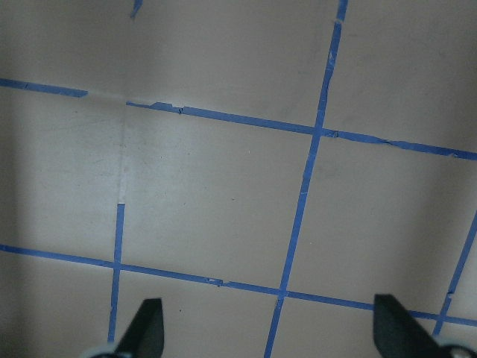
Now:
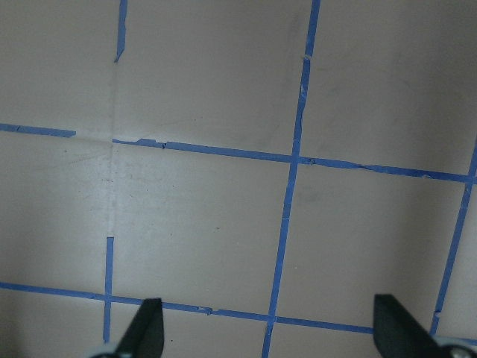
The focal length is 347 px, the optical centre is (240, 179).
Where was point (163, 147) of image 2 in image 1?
[180, 112]
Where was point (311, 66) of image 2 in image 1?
[341, 32]
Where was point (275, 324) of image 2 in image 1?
[286, 298]
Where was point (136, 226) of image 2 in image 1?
[148, 194]
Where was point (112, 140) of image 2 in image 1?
[126, 103]
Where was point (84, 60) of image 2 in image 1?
[98, 13]
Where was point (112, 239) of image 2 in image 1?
[123, 206]
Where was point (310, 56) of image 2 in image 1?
[342, 20]
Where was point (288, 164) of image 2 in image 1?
[311, 136]
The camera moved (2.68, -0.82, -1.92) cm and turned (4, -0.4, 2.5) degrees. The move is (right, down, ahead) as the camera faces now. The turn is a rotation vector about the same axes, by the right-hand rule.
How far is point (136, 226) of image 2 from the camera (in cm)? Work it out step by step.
Match in image 1: (148, 194)
Lens distortion: small
With the camera's turn undone = (148, 194) rotated by (-4, 0.4, -2.5) degrees = (151, 222)
Parallax in x = 151 - 136 = 15 px
Pixels from centre = 151 - 240 = -89 px
Depth = (focal length * move right - pixels from centre * move ahead) / parallax = (347 * 2.68 - (-89) * (-1.92)) / 15 = (929.96 - 170.88) / 15 = 759.08 / 15 = 50.6 cm
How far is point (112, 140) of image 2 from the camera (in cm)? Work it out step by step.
Match in image 1: (126, 103)
Lens distortion: small
With the camera's turn undone = (126, 103) rotated by (-4, 0.4, -2.5) degrees = (127, 133)
Parallax in x = 127 - 112 = 15 px
Pixels from centre = 127 - 240 = -113 px
Depth = (focal length * move right - pixels from centre * move ahead) / parallax = (347 * 2.68 - (-113) * (-1.92)) / 15 = (929.96 - 216.96) / 15 = 713 / 15 = 47.5 cm
